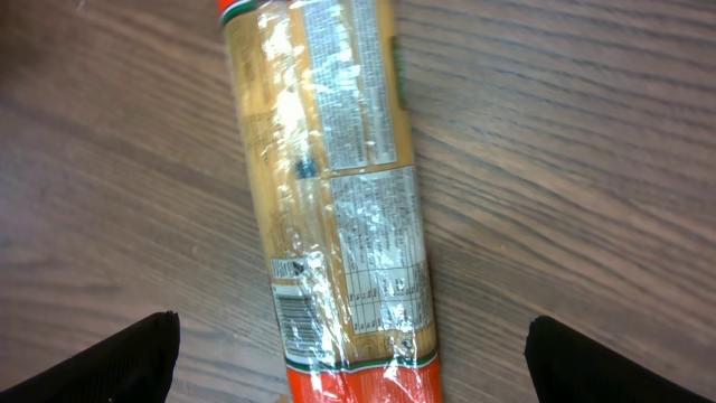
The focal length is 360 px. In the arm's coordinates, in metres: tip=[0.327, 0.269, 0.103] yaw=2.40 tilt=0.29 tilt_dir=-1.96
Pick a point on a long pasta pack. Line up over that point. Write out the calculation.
Long pasta pack: at (324, 122)
Spot straight below the gripper: (372, 246)
Gap right in the image ≈ -0.022 m
Gap up in the image ≈ 0.058 m
Image right, in the arm's axes = (cos(yaw), sin(yaw)) = (cos(2.40), sin(2.40)) = (-0.737, 0.675)
Image up, in the arm's axes = (-sin(yaw), cos(yaw)) = (-0.675, -0.737)
Move = gap right × image right + gap up × image up = -0.022 × (-0.737, 0.675) + 0.058 × (-0.675, -0.737) = (-0.023, -0.058) m
New position = tip + move = (0.327, 0.269) + (-0.023, -0.058) = (0.304, 0.211) m
Distance to move = √((-0.023)² + (-0.058)²) = 0.062 m
Lined up to begin with (within 0.02 m)? 0.062 ≥ 0.02, so no
